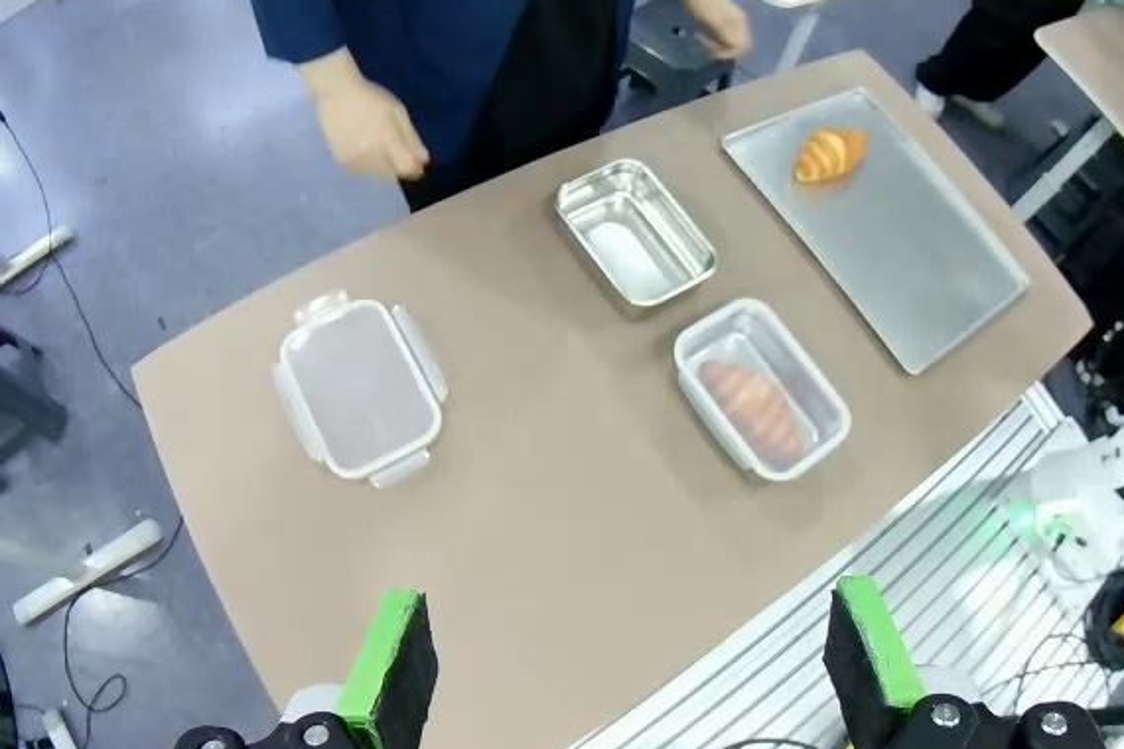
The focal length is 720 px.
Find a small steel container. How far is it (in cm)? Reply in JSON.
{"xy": [645, 251], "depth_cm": 84.7}
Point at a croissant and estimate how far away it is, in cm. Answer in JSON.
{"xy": [831, 156], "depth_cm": 90.7}
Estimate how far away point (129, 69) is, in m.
1.859
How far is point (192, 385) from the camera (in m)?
0.691
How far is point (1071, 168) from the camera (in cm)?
166.7
